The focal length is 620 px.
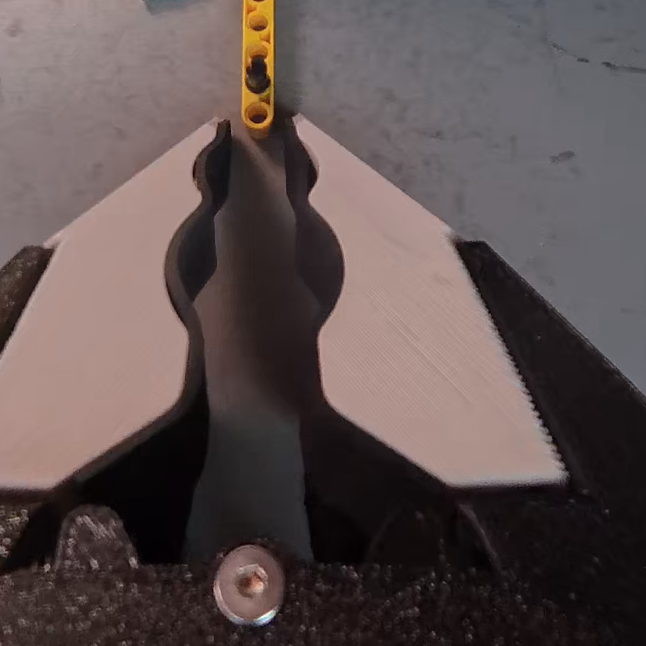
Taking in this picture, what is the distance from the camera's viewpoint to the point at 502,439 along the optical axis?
75 millimetres

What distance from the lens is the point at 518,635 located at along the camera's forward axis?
5.7 cm

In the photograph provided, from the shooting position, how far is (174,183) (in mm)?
106

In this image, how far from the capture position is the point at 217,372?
0.147m

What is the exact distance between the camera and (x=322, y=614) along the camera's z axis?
0.057 m

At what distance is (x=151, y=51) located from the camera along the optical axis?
14.6cm
